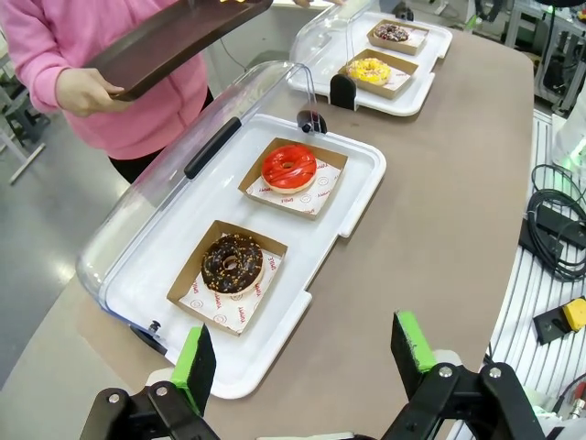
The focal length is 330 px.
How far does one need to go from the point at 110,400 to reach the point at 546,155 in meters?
1.003

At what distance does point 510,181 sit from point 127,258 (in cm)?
61.1

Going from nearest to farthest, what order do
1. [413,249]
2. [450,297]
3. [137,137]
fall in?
[450,297]
[413,249]
[137,137]

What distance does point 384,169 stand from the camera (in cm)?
52.3

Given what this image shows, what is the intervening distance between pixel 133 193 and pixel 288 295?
24.4 centimetres

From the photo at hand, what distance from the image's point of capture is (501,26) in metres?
2.306

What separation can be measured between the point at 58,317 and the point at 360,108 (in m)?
1.813

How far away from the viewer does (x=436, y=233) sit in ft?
1.573

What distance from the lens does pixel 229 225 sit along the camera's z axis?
0.495m

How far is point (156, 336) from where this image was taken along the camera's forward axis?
411 millimetres

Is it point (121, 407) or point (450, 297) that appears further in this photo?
point (450, 297)

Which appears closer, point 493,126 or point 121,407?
point 121,407

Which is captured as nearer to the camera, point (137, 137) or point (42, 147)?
point (137, 137)

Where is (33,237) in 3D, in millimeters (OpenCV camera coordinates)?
(-1827, 92, 1824)

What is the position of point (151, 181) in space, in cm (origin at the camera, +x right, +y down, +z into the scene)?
(-16.7, -5.2, 36.5)

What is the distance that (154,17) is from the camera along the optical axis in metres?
0.482

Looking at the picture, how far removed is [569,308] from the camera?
0.467 m

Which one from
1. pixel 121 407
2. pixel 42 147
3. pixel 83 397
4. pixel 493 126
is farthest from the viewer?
pixel 42 147

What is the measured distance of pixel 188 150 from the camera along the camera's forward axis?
373 mm

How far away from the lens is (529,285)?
0.544 m

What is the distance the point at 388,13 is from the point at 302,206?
2.443ft

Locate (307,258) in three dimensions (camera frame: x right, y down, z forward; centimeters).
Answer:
(2.1, 4.8, 47.5)

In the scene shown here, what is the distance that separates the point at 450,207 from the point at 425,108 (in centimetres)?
25.2
